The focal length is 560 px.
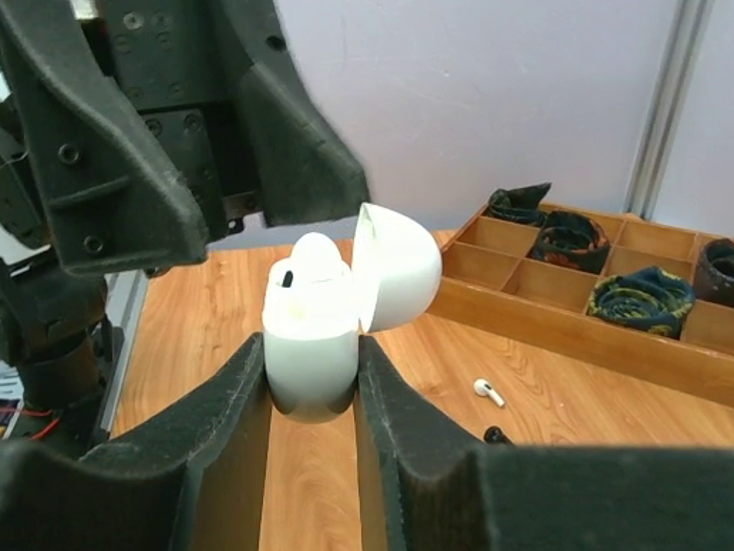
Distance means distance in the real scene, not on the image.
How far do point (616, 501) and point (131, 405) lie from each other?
52.3 centimetres

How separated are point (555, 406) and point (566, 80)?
0.48 m

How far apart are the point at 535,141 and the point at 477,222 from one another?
0.17 meters

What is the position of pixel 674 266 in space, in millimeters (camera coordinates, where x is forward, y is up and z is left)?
(632, 9, -344)

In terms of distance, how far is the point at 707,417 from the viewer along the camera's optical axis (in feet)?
1.61

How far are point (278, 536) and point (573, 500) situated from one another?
397 millimetres

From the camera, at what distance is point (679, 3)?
0.74m

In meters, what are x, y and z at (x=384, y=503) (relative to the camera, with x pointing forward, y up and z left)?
(0.062, -0.026, -0.002)

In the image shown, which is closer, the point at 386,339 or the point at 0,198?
the point at 0,198

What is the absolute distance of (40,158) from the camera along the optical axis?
0.16 metres

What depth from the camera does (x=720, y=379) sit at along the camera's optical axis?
0.49 m

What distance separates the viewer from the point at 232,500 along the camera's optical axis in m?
0.08

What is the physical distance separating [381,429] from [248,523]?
0.118 ft

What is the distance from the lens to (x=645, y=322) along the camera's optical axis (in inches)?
20.31

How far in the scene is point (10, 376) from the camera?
1.699 ft

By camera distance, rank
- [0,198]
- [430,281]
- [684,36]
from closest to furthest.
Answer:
[430,281], [0,198], [684,36]

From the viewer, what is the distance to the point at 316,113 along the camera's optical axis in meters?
0.17

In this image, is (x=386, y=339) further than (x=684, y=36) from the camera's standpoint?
No

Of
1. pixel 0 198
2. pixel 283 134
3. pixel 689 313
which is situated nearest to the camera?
pixel 283 134

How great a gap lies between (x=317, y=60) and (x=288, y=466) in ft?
1.59

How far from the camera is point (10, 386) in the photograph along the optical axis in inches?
19.93

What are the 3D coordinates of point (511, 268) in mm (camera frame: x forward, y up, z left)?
(642, 8, -165)
